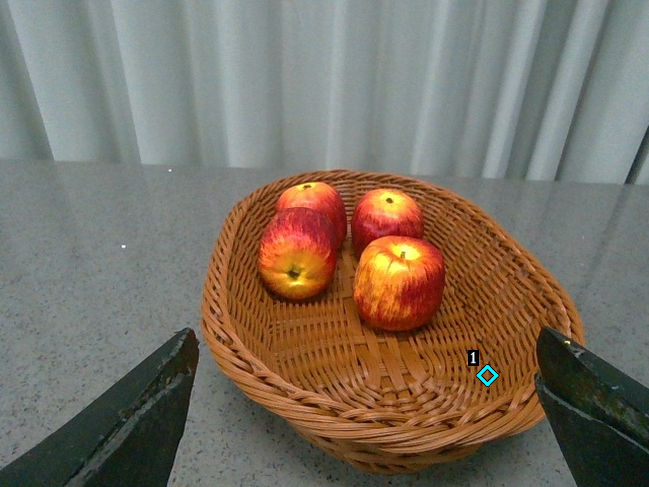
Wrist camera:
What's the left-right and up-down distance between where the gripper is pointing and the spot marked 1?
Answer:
0.101m right / 0.140m down
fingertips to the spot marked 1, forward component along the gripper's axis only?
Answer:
0.115m
